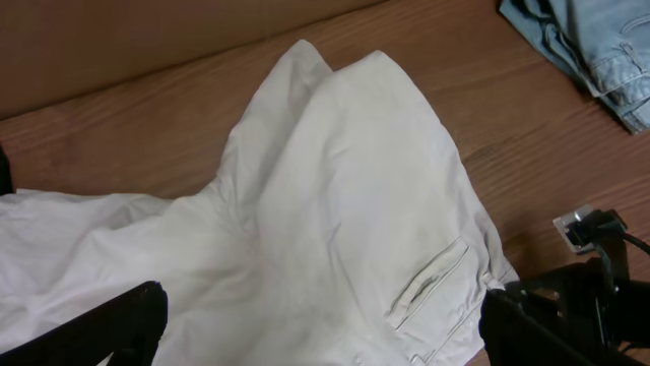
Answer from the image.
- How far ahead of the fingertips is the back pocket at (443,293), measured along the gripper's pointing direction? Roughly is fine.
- About 10 inches, forward only.
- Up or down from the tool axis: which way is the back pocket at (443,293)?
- Shift down.
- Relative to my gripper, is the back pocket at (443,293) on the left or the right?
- Right, as far as I can tell.
